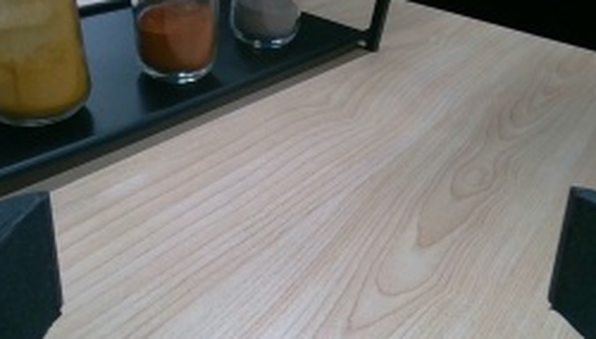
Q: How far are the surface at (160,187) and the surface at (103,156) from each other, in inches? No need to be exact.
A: I'd say 2 in.
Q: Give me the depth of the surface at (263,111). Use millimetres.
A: About 395 mm.
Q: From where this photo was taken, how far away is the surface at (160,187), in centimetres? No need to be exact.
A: 30 cm from the camera.
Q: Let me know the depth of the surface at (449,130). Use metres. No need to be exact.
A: Roughly 0.41 m.
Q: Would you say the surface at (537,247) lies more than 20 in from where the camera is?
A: Nope
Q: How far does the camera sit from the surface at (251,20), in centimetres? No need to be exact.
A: The surface at (251,20) sits about 45 cm away.
